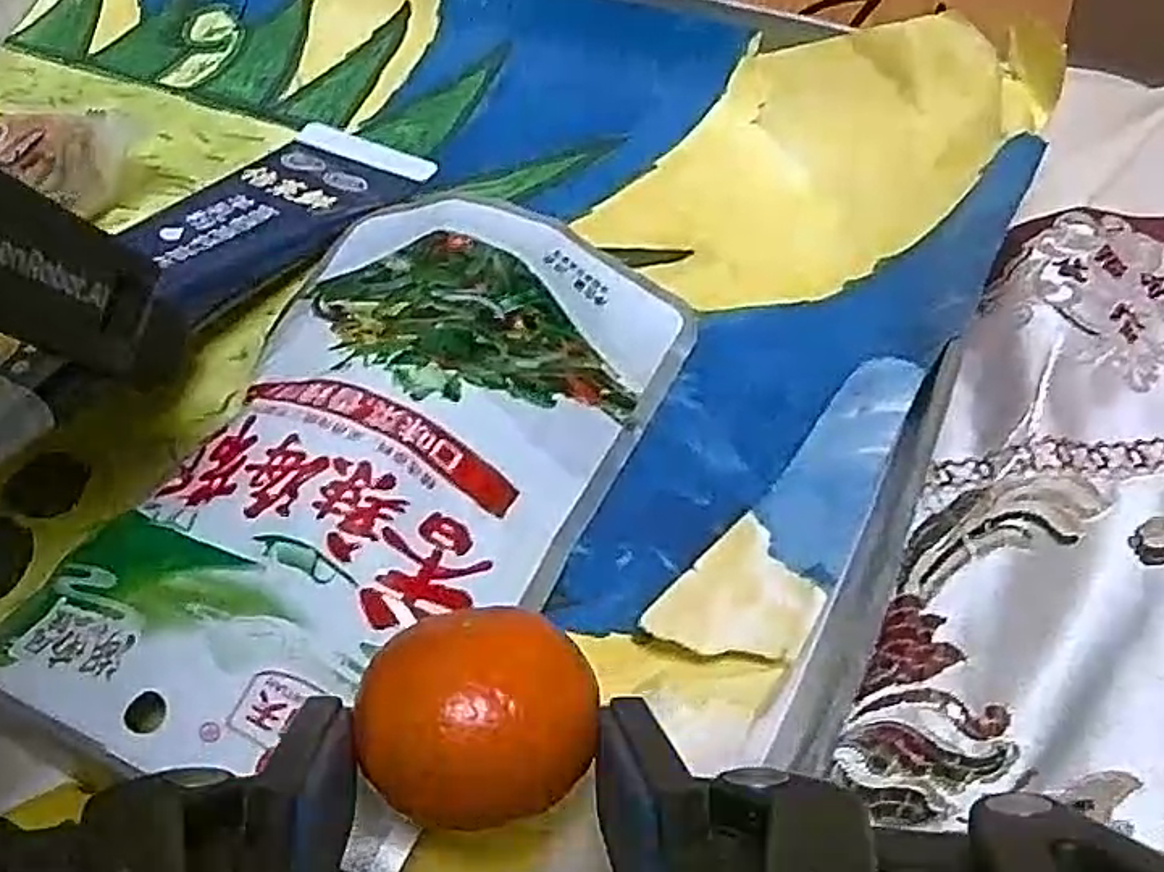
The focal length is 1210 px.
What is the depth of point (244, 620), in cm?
20.1
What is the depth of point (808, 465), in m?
0.221
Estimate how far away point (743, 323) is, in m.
0.269
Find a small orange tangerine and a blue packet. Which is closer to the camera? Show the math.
Small orange tangerine: pixel (478, 717), depth: about 13.9 cm
Blue packet: pixel (268, 223), depth: about 28.8 cm
Compare the depths: 13.9 < 28.8
Answer: small orange tangerine
